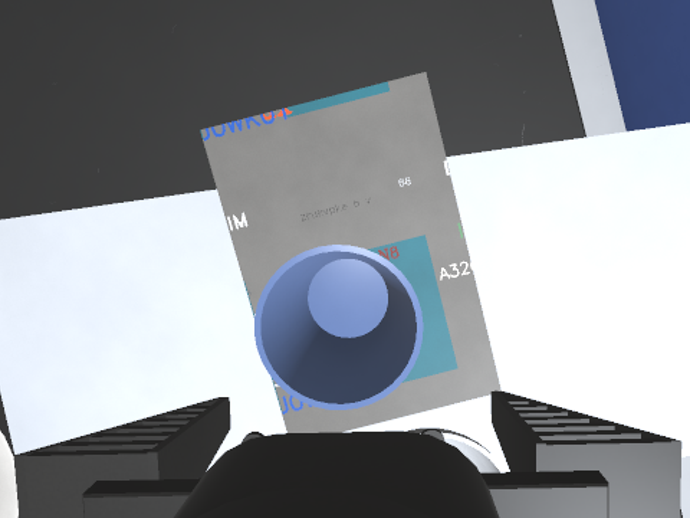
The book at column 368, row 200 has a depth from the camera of 0.316 m.
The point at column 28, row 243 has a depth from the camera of 0.354 m.
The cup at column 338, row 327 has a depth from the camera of 0.322 m.
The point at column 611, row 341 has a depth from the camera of 0.337 m.
